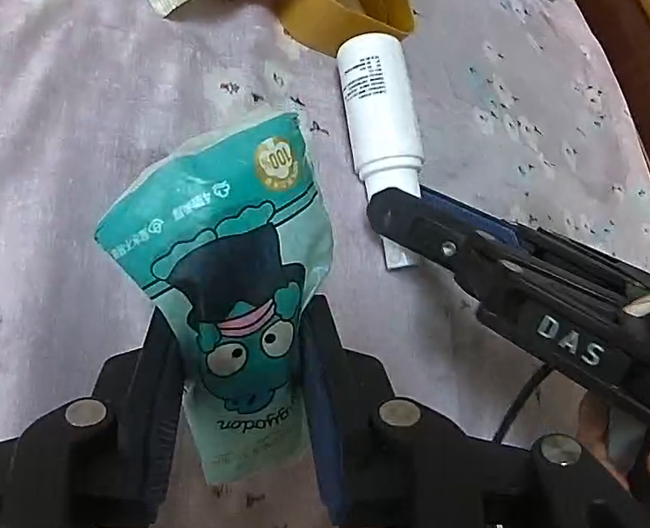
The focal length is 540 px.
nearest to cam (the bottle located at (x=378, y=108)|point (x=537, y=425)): bottle located at (x=378, y=108)
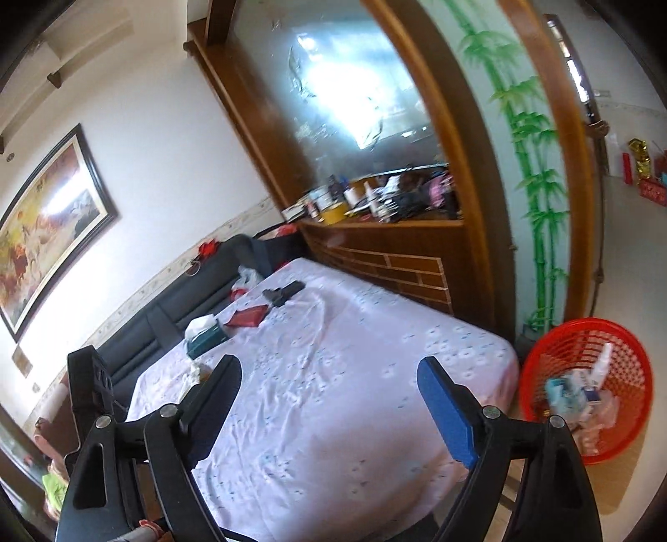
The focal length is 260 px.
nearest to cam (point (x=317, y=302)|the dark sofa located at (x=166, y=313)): point (x=317, y=302)
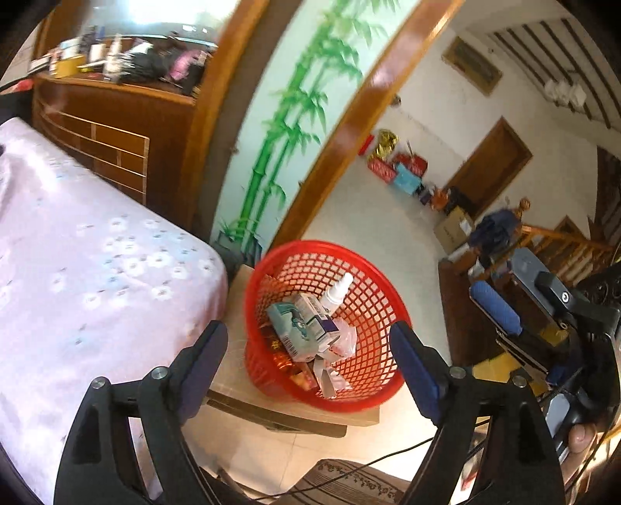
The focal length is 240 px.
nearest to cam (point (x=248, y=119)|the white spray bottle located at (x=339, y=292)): white spray bottle located at (x=339, y=292)
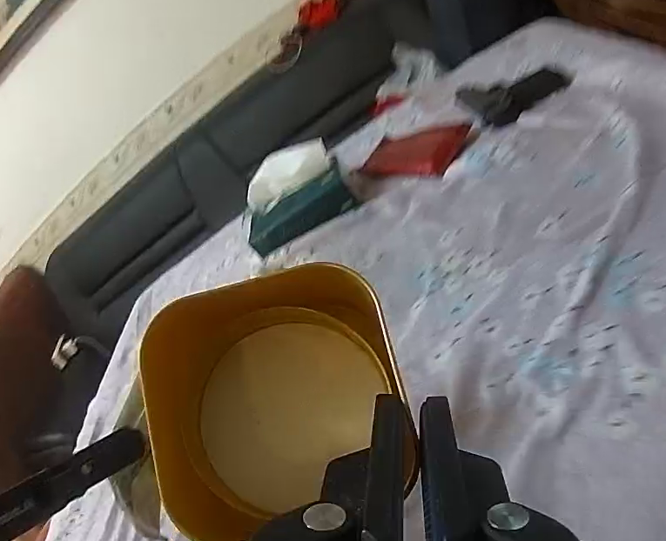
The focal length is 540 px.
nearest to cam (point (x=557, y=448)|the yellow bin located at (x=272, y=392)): yellow bin located at (x=272, y=392)
